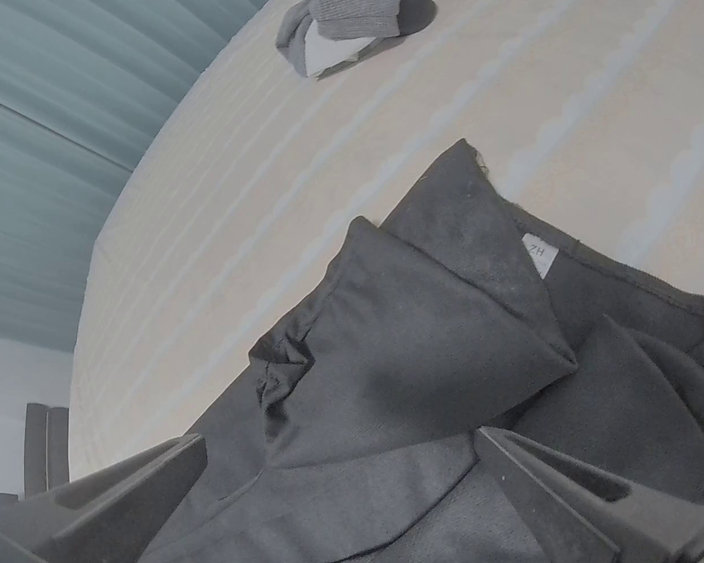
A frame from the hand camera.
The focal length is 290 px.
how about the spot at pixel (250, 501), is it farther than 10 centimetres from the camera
yes
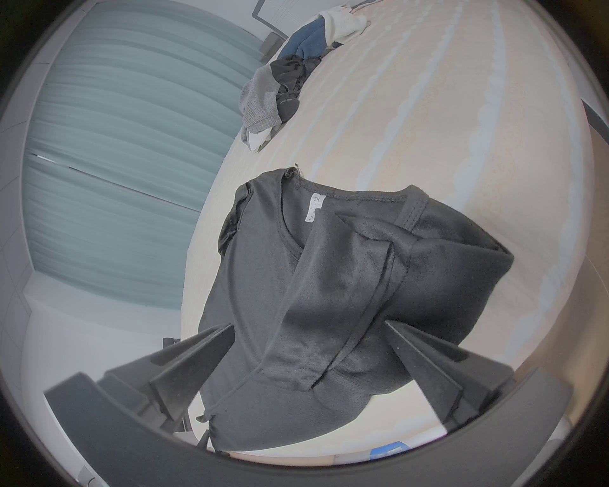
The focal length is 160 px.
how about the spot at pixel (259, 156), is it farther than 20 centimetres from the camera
yes
